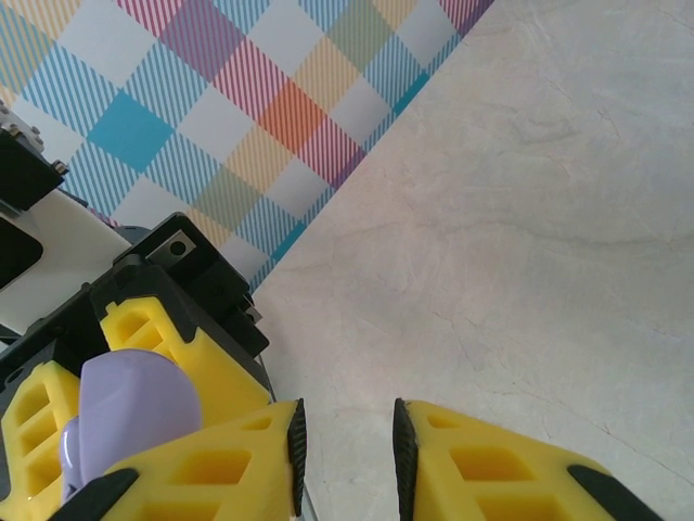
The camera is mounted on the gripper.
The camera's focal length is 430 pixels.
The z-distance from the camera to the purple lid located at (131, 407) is 8.2 cm.
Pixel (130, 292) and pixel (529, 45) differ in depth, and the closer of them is pixel (130, 292).
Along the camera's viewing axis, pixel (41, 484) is 11.0 cm out.
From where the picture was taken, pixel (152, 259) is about 16.5 cm away.
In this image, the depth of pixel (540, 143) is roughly 46.2 cm.
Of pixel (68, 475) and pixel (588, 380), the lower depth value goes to pixel (68, 475).
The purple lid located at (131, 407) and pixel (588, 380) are 32.9 cm apart.
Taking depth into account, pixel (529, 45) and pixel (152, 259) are 58.5 cm apart.
